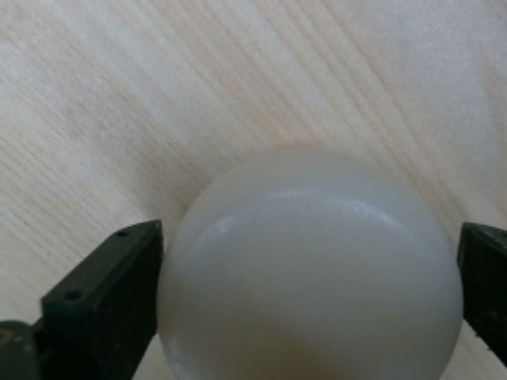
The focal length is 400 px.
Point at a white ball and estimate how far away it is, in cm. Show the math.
Location: (310, 289)
Opposite edges: (160, 294), (460, 294)
Span in the image = 460 − 160 = 300 px
Physical span ≈ 5.8 cm
Depth = focal length × physical span / span in the image = 400 × 5.8 / 300 = 7.7 cm
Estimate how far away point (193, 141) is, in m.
0.103
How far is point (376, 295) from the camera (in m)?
0.073
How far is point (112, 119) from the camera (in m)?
0.101
